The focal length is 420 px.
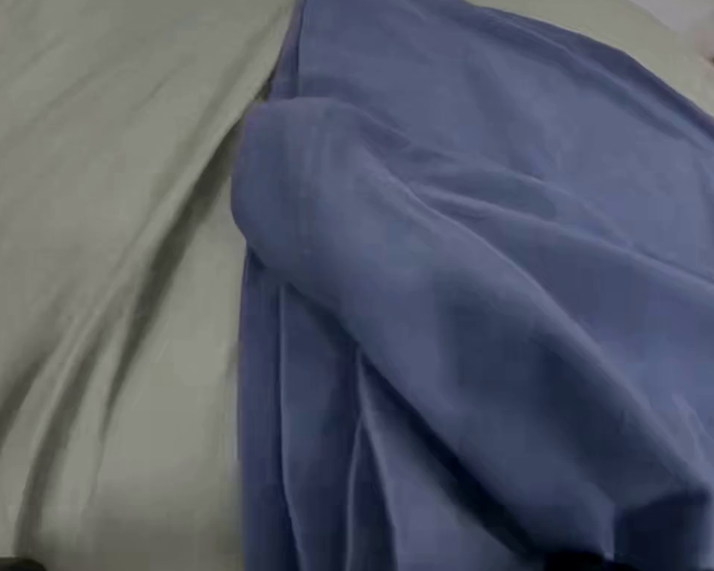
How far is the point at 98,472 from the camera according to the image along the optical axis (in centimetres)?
6.6

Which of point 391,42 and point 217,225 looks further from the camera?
point 391,42

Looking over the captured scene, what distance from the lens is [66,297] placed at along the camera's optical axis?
0.080 metres

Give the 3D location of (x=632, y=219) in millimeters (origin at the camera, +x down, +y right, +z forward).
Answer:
(-27, 95, 129)

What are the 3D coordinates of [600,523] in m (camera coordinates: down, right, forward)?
(0.046, 0.053, 0.070)

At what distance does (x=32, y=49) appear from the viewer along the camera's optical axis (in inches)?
5.26

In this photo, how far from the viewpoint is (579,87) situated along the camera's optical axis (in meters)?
0.185

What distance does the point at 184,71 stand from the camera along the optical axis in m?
0.131

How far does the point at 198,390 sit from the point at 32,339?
0.040m

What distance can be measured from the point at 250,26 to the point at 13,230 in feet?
0.417

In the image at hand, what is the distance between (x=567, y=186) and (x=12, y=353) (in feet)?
0.529

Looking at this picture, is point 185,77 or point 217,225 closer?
point 217,225

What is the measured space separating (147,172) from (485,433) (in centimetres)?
10.3

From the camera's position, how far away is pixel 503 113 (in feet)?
0.465

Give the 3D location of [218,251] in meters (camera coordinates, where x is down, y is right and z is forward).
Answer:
(-0.009, -0.033, 0.098)

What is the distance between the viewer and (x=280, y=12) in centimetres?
16.9

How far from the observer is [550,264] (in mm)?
105

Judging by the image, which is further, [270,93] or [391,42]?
[391,42]

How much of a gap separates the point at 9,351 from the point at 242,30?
149mm

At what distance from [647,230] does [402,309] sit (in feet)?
0.352

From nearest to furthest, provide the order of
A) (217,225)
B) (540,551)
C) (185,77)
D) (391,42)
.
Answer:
(540,551)
(217,225)
(185,77)
(391,42)

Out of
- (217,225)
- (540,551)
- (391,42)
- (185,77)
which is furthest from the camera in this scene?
(391,42)

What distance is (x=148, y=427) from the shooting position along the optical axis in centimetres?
7.3
